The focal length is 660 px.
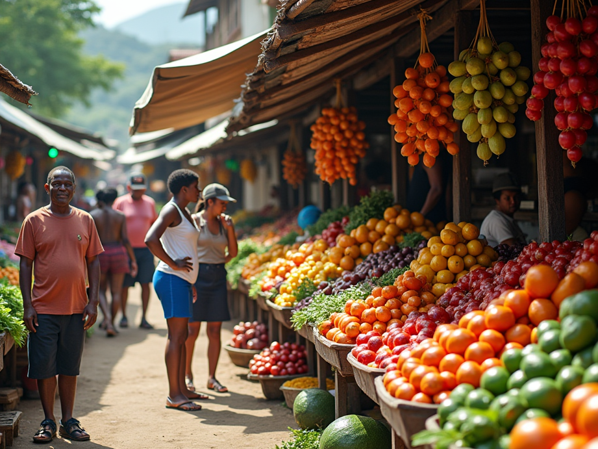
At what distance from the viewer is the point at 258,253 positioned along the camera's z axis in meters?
10.1

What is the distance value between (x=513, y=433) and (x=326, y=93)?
716 centimetres

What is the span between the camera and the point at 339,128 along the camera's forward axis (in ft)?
25.5

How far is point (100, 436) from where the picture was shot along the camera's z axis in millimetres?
5414

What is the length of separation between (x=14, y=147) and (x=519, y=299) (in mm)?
15453

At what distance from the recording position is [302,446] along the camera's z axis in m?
4.95

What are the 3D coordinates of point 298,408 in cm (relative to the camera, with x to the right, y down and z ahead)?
(-1, 149, 535)

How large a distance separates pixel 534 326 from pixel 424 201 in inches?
166

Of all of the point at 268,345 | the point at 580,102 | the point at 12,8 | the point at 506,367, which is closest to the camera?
the point at 506,367

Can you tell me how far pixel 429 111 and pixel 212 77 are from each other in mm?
2676

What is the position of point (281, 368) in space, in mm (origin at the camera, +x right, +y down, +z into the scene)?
(-177, 1448, 6629)

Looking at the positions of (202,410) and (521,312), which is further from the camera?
(202,410)

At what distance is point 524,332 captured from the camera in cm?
299

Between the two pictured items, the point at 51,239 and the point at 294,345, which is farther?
the point at 294,345

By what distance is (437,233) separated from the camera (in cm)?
636

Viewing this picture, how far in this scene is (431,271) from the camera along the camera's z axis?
500 cm

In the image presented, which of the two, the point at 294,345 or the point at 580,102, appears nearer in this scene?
the point at 580,102

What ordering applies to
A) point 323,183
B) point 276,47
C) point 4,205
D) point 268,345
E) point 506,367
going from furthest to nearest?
point 4,205
point 323,183
point 268,345
point 276,47
point 506,367

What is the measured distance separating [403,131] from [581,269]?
2.55m

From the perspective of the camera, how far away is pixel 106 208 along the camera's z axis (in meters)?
9.46

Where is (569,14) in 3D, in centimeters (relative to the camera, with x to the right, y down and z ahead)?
(157, -122, 391)

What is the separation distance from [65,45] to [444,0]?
2791 centimetres

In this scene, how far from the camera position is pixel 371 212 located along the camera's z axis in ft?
22.8
